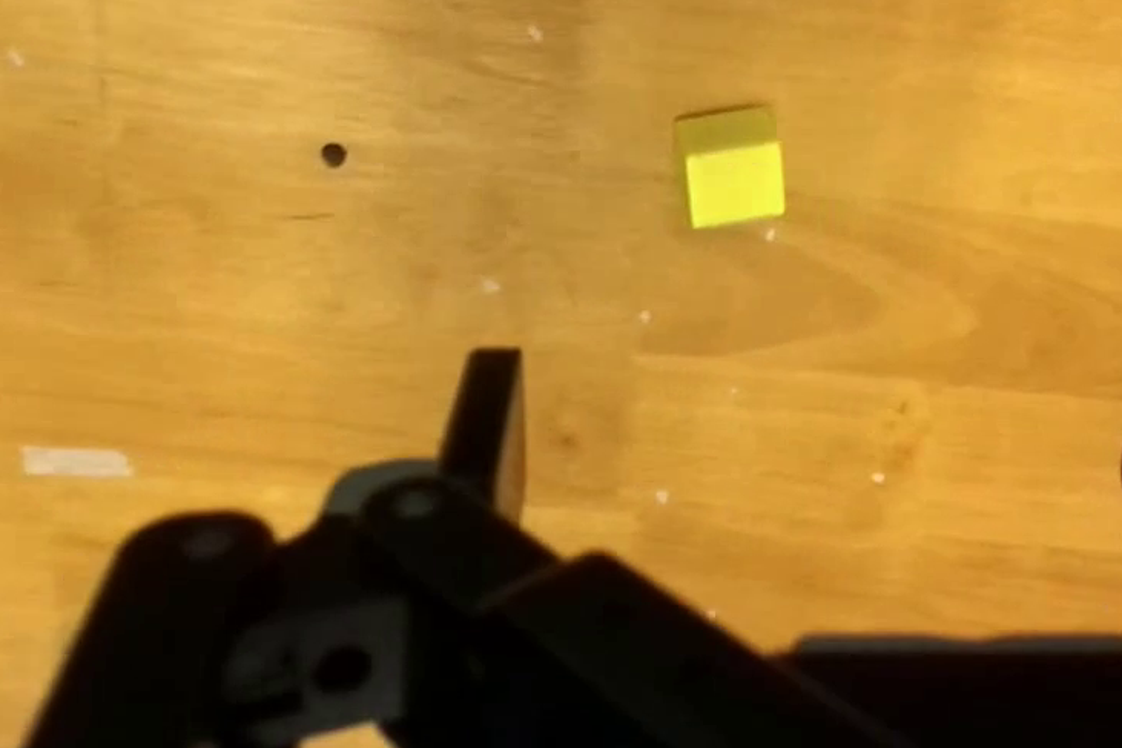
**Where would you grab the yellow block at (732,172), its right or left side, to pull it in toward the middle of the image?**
left

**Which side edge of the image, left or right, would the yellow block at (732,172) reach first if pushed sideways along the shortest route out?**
right

